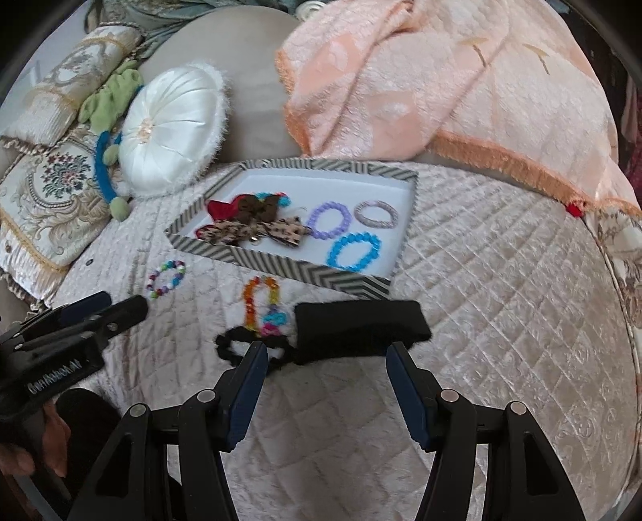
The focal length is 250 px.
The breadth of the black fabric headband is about 4.6 cm.
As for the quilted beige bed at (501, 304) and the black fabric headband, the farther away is the quilted beige bed.
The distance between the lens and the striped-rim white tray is 25.5 cm.
